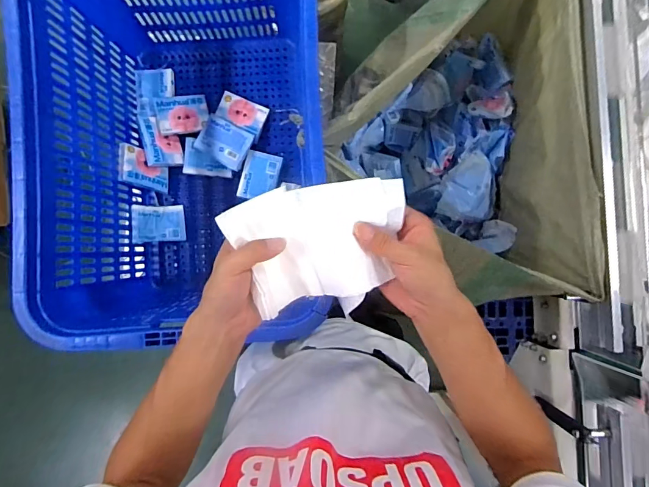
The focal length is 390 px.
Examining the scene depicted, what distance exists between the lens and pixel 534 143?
2.424 feet

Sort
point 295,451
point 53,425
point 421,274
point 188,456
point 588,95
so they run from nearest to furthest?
point 295,451 → point 421,274 → point 188,456 → point 588,95 → point 53,425

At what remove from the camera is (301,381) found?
1.557ft

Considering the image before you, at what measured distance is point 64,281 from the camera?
2.399ft

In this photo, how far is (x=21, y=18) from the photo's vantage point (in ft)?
2.19

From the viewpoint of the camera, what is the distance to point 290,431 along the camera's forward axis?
14.86 inches

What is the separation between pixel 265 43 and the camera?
3.466 ft

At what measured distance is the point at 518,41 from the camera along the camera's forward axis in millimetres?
803

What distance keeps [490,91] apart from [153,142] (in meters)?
0.81

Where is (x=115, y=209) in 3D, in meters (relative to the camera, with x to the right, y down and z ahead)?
(-0.472, -0.076, 0.889)

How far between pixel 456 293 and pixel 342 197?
0.480ft

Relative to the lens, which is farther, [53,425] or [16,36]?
[53,425]

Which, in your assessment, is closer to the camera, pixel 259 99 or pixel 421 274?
pixel 421 274

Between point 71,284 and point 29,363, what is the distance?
1733 mm

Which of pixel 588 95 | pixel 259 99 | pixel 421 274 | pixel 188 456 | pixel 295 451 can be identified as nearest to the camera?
pixel 295 451

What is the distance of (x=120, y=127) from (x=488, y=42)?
87.6 centimetres

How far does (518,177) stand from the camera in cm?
79.4

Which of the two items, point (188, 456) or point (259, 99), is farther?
point (259, 99)

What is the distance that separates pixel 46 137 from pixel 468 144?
846 millimetres

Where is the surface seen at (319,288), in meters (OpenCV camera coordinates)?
(-0.005, 0.047, 0.413)

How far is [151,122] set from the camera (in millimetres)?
968

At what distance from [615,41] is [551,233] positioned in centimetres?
38.3

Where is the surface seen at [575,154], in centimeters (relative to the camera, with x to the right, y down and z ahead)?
(39.2, -13.8, 61.4)
